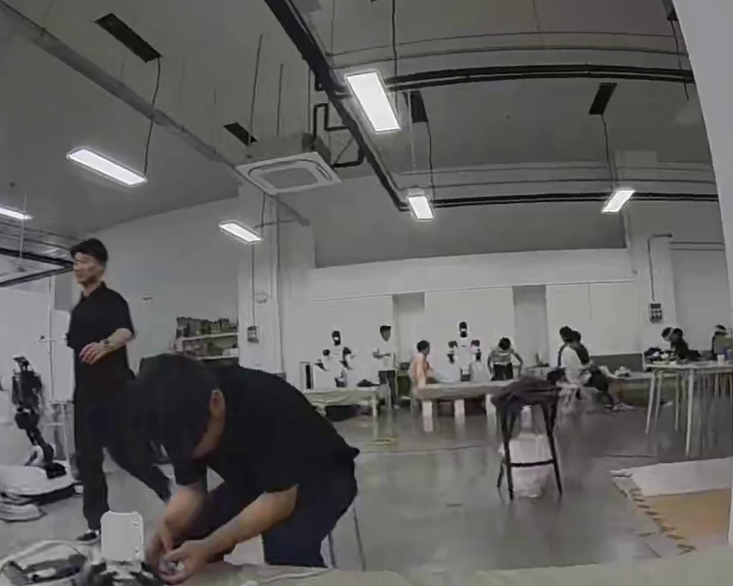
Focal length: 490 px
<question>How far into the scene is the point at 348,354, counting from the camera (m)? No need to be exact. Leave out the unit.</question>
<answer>8.7</answer>
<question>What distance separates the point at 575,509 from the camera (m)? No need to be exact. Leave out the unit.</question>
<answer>2.5</answer>
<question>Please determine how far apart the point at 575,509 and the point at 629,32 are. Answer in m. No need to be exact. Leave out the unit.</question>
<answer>6.5</answer>
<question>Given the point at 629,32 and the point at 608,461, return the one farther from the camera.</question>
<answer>point at 629,32</answer>
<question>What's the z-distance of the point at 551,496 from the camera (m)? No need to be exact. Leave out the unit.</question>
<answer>2.8</answer>
